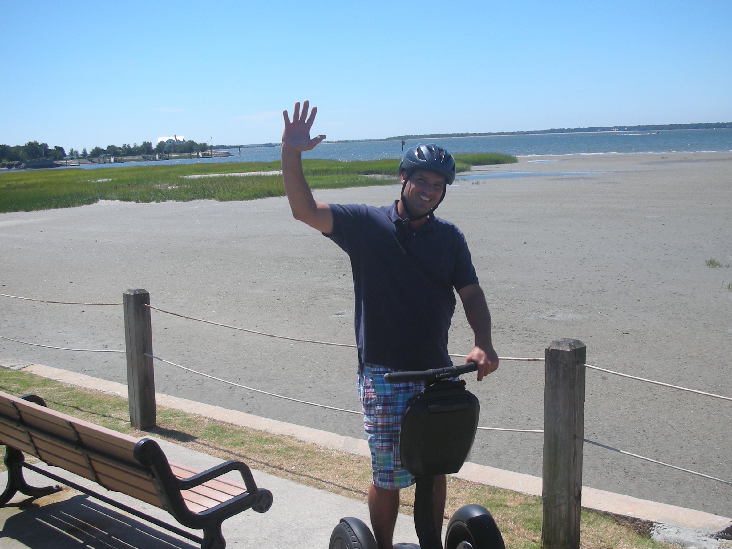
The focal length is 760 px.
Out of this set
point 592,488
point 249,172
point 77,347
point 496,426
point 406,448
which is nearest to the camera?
point 406,448

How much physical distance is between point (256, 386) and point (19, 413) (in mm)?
3795

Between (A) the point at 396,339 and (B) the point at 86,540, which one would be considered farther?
(B) the point at 86,540

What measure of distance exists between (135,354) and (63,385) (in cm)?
174

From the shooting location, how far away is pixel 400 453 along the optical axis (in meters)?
2.83

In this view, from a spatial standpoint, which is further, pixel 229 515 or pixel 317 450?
pixel 317 450

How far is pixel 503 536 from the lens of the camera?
4.04 meters

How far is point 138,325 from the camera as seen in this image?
608 cm

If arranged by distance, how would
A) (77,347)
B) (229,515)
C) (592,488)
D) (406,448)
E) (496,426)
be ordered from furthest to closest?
(77,347) > (496,426) > (592,488) > (229,515) > (406,448)

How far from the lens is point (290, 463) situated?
17.0ft

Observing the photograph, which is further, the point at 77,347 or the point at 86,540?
the point at 77,347

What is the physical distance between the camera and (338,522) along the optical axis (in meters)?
3.92

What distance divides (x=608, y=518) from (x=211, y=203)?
30.9 m

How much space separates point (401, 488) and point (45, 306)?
1044cm

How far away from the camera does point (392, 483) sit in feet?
9.89

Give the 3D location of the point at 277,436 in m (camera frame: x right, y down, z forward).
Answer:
(-0.68, 1.24, 5.82)

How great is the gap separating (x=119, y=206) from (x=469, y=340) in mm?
29146

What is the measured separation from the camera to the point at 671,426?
626cm

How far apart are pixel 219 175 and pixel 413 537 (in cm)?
5637

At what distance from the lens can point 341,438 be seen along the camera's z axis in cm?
571

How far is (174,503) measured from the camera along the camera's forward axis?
10.6ft

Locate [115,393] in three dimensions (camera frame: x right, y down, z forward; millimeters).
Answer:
(-2329, 1108, 7117)

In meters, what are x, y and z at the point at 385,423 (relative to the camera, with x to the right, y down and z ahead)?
(0.08, 0.59, 2.99)
